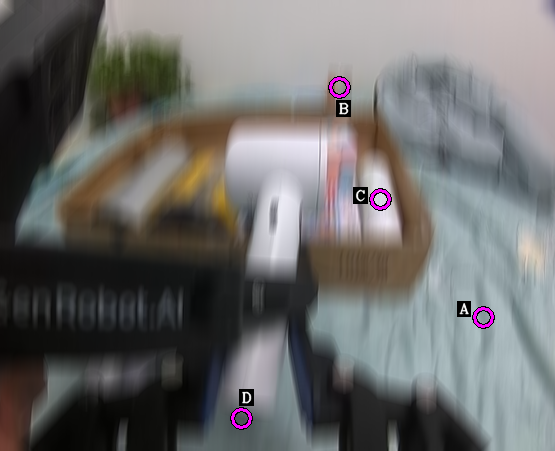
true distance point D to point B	92 centimeters.
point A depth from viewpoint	21 centimeters.
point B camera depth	83 centimeters.
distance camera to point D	17 centimeters.
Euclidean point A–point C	17 centimeters.
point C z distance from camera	30 centimeters.
